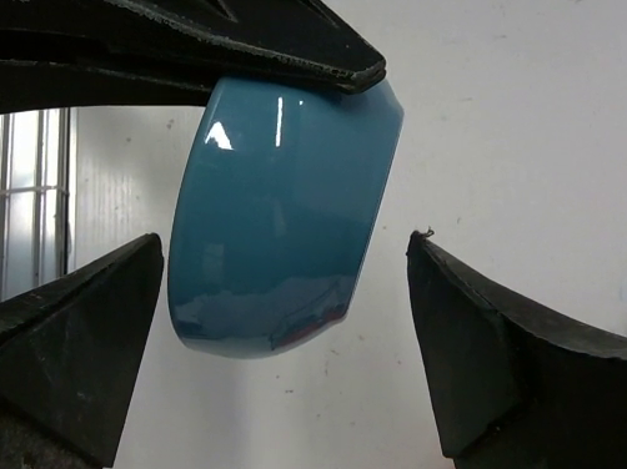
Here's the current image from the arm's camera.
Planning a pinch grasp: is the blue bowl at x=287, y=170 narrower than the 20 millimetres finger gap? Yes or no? no
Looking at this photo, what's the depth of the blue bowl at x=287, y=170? 11.3 centimetres
